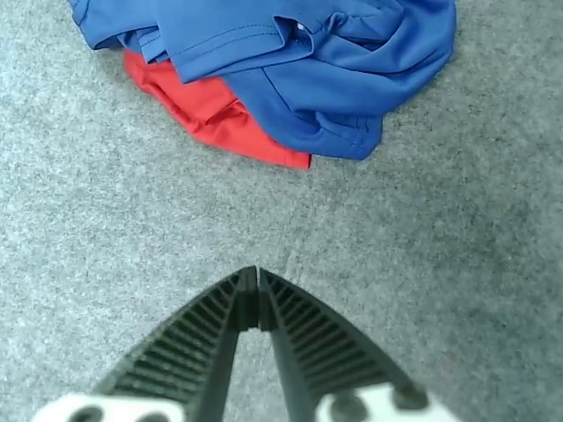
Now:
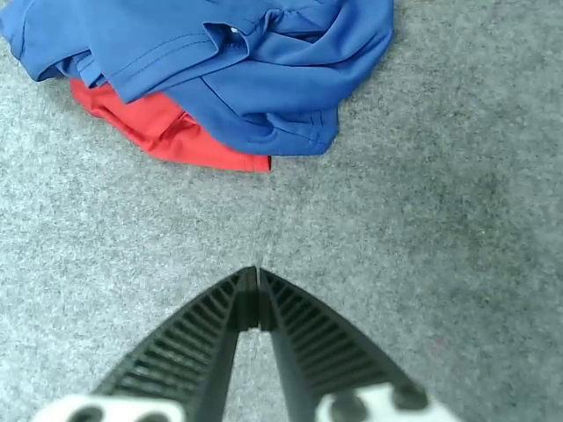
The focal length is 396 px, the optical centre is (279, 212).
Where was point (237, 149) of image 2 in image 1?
[281, 143]
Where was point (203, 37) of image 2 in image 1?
[271, 29]
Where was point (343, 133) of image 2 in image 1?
[385, 142]
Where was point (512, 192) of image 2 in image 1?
[542, 223]
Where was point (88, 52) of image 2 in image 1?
[155, 27]
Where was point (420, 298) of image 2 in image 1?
[439, 313]
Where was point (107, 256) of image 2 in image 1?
[137, 229]
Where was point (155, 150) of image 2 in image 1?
[198, 133]
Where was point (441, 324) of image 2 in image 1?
[456, 342]
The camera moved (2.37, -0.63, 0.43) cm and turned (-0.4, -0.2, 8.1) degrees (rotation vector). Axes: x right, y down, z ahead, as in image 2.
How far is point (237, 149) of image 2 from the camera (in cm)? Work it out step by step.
Same point in image 1: (281, 143)
Lens distortion: small
With the camera's turn undone = (281, 143) rotated by (0.4, 0.2, -8.1) degrees = (272, 140)
Disparity in x = 272 - 237 = 35 px
Pixels from centre = 272 - 279 = -7 px
Depth = (focal length × move right - pixels from centre × move ahead) / disparity = (396 × 2.37 - (-7) × 0.43) / 35 = (938.52 - (-3.01)) / 35 = 941.53 / 35 = 26.9 cm
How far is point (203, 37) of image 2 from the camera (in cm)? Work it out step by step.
Same point in image 1: (271, 29)
Lens distortion: small
With the camera's turn undone = (271, 29) rotated by (0.4, 0.2, -8.1) degrees = (246, 29)
Disparity in x = 246 - 203 = 43 px
Pixels from centre = 246 - 279 = -33 px
Depth = (focal length × move right - pixels from centre × move ahead) / disparity = (396 × 2.37 - (-33) × 0.43) / 43 = (938.52 - (-14.19)) / 43 = 952.71 / 43 = 22.2 cm
